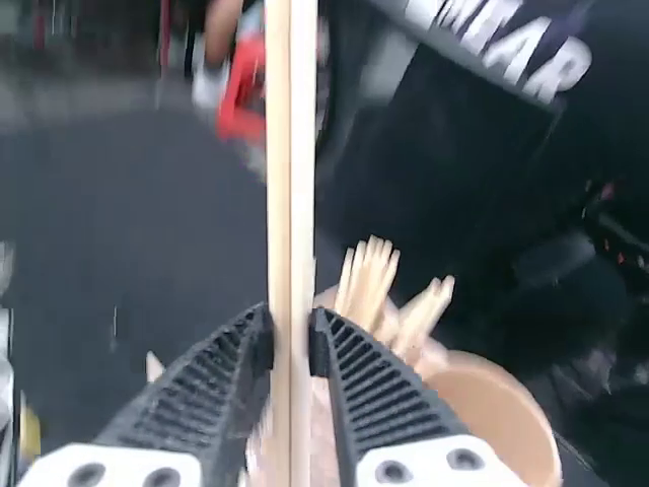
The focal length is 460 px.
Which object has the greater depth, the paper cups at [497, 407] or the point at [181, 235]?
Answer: the point at [181, 235]
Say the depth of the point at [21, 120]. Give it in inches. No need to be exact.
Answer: 20 inches
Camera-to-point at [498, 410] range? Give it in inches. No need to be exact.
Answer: 10 inches
